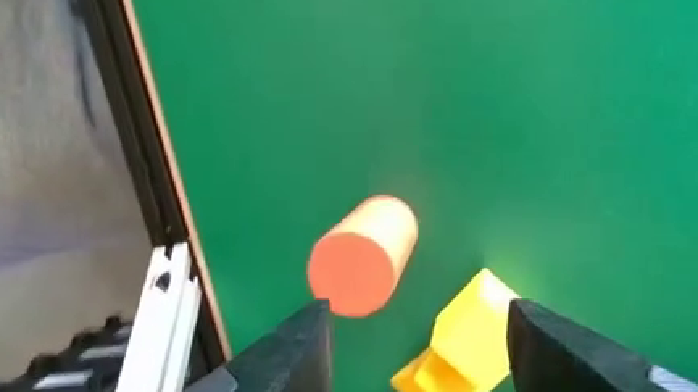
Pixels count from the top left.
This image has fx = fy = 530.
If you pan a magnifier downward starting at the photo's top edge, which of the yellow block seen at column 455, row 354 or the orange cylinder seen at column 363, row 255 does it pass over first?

the orange cylinder

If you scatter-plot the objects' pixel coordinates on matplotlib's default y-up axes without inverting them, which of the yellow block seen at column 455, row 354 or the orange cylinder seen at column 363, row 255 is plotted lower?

the orange cylinder

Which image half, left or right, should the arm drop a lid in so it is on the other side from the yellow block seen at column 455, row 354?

left

